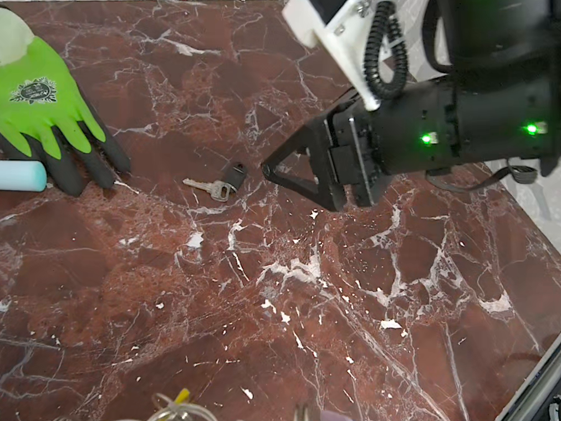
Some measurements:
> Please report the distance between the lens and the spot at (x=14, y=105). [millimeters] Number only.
401
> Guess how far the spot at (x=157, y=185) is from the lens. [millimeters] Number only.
425
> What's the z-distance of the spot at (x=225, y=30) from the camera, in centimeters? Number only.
62.5
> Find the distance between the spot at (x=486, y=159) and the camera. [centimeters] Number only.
23.7
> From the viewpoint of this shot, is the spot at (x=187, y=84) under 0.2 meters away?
No.
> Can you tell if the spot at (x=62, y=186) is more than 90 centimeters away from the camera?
No.
